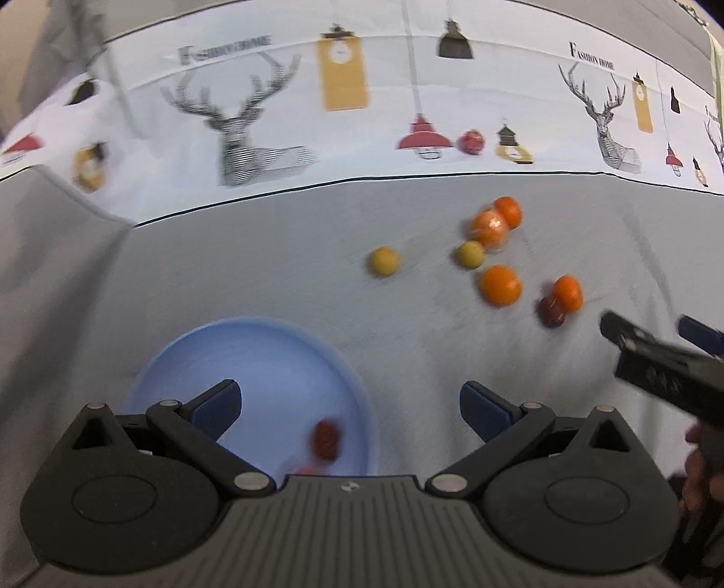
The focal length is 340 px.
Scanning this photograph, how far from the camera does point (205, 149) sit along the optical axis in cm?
39.5

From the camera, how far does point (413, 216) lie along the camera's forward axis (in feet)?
1.178

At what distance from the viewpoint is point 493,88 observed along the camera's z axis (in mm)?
398

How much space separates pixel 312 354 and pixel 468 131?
0.365m

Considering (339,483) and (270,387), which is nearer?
(339,483)

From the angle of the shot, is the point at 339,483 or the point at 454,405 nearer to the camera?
the point at 339,483

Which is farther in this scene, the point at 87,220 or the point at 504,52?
the point at 504,52

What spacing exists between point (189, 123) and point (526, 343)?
19.42 inches

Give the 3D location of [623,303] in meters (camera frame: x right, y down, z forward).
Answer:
(0.306, 0.002, 0.290)

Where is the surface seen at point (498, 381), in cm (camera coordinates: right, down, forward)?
(12.0, 6.6, 25.4)

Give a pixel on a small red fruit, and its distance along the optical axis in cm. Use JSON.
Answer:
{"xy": [472, 141], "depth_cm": 40.1}

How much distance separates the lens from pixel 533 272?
31.5 centimetres

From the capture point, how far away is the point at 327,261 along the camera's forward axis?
329 millimetres

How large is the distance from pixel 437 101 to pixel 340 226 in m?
0.249

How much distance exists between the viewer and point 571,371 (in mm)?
253

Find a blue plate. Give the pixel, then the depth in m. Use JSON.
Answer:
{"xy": [254, 353], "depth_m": 0.263}

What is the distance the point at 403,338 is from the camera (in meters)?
0.282

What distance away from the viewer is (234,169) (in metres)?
0.397

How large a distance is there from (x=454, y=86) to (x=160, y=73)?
41.9 cm

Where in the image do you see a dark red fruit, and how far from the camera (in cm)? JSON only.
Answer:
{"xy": [326, 441], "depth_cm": 22.5}
